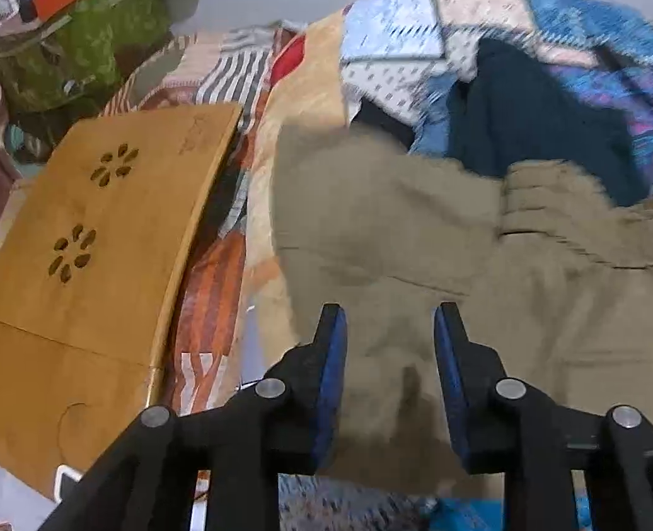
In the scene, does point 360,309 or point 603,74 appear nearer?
point 360,309

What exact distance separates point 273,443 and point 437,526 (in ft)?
0.67

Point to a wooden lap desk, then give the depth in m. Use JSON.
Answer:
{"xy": [87, 254], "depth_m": 0.373}

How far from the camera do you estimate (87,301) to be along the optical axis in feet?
1.12

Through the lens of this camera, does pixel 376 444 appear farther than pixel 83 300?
No

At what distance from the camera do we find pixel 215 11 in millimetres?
1133

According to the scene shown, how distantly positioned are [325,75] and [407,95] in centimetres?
10.3

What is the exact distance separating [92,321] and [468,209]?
1.143 ft

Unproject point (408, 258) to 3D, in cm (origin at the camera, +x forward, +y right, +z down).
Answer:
(18.5, 3.9, -0.3)

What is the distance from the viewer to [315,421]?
0.245 ft

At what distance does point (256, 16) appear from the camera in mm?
1143

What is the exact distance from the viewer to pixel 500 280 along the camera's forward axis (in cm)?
16.8

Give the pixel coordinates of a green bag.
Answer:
(75, 52)

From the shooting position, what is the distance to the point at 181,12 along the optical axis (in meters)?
1.14

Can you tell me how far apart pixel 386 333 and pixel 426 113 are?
216 millimetres

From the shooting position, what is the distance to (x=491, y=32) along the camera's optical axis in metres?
0.38

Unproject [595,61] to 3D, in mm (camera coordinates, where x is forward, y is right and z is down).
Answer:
(358, 339, -258)

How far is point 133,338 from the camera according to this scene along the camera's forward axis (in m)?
0.32

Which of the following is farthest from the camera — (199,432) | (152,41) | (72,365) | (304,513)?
(152,41)
